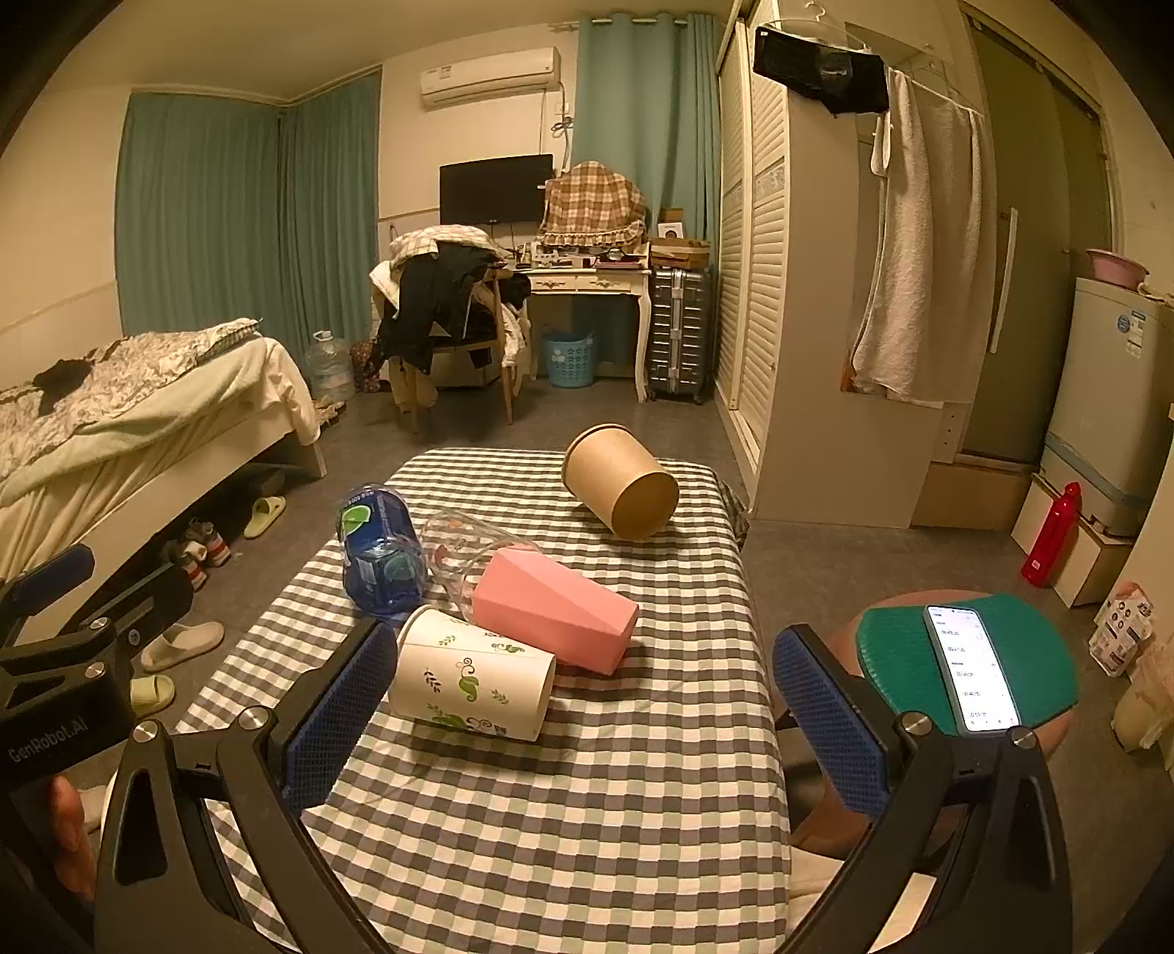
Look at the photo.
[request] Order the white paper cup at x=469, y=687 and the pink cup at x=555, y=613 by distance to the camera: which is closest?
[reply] the white paper cup
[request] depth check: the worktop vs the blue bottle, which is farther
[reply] the blue bottle
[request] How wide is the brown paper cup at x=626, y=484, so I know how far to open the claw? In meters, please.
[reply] 0.076 m
